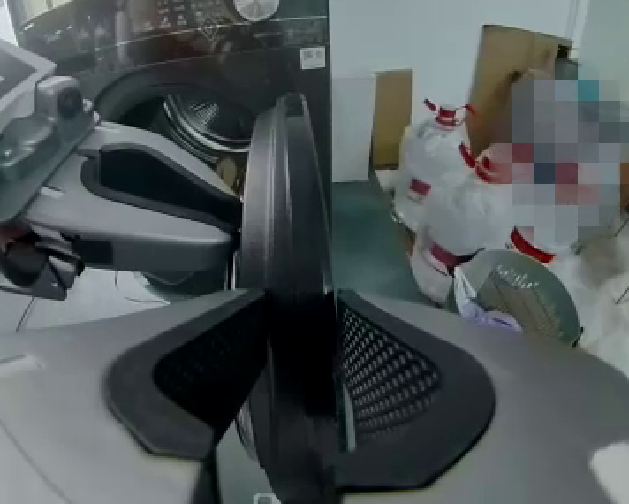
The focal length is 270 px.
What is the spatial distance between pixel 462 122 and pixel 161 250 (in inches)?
40.86

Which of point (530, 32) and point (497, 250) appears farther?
point (530, 32)

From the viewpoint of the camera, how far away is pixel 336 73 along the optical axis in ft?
3.120

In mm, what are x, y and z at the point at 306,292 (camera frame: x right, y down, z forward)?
(-3, 17, 117)

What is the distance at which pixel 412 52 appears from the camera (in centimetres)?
88.4

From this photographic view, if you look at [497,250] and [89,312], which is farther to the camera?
[89,312]

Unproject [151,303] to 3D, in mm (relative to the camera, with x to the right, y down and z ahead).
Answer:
(-540, 198, 844)

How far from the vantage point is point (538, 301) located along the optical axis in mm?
642

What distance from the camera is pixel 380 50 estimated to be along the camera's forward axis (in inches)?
34.51

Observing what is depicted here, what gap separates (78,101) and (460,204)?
2.482 feet

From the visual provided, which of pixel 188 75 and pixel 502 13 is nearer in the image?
pixel 188 75

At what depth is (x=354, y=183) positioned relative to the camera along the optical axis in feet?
3.904

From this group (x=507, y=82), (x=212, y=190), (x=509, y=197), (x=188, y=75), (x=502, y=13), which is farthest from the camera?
(x=507, y=82)

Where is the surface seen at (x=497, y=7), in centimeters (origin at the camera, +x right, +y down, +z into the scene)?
(84.1, -98.6, 70.8)

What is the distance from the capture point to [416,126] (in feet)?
2.933

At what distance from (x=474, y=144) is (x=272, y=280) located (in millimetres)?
1536

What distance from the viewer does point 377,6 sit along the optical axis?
731mm

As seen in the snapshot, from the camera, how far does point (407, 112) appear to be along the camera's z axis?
42.02 inches

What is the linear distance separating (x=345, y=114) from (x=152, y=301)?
3.186ft

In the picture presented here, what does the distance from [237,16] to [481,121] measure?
1.351 meters

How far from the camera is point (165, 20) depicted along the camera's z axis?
25.3cm

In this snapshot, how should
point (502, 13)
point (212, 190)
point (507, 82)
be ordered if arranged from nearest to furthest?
point (212, 190)
point (502, 13)
point (507, 82)

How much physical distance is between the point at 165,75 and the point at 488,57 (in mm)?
1342
